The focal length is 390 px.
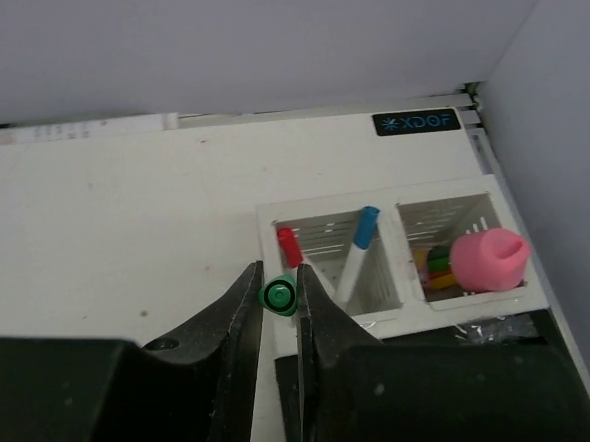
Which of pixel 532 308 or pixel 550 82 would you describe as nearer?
pixel 532 308

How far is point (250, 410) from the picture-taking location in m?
0.103

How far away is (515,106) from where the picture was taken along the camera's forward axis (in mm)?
478

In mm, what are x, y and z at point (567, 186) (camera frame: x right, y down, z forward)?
(288, -36, 409)

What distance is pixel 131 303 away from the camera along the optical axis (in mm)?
379

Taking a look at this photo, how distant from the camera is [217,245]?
0.409 meters

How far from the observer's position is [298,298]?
0.381ft

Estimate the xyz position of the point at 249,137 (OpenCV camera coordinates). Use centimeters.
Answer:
(-5.4, -9.9, 47.1)

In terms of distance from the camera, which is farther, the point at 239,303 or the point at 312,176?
the point at 312,176

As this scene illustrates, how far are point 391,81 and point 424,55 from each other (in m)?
0.050

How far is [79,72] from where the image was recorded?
42.8 centimetres

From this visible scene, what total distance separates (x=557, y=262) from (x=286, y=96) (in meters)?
0.373

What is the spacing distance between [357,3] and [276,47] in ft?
0.315

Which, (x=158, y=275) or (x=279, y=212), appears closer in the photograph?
(x=279, y=212)

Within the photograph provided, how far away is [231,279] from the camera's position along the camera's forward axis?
39.4cm

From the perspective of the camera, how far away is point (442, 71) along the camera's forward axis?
506mm

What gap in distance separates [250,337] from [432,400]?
0.240ft
